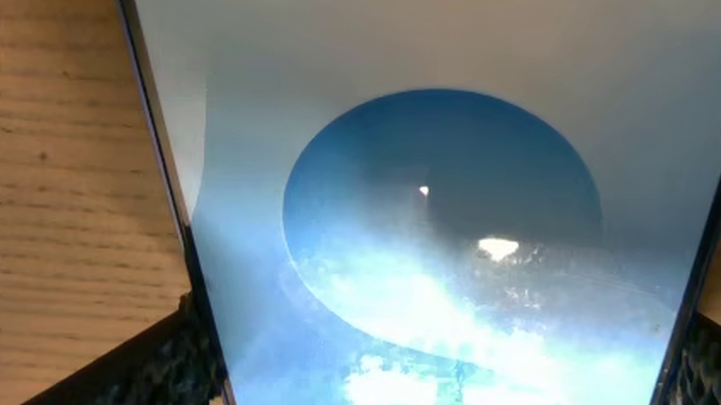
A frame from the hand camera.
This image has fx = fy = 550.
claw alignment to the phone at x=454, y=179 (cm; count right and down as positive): 0.3, -3.6
